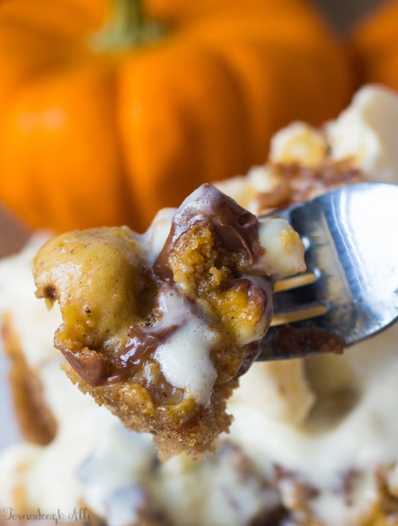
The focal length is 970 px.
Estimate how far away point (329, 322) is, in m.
0.18
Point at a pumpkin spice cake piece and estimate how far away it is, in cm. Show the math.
Position in the image: (167, 312)
Edge pixels: (95, 400), (253, 214)
Apparent span = sqrt((253 - 95)^2 + (400 - 214)^2) = 244 px
True span ≈ 3.9 cm
Distance from the camera = focal length * true span / apparent span = 970 * 3.9 / 244 = 15.5 cm
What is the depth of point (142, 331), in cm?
15.2
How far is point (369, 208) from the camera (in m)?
0.18
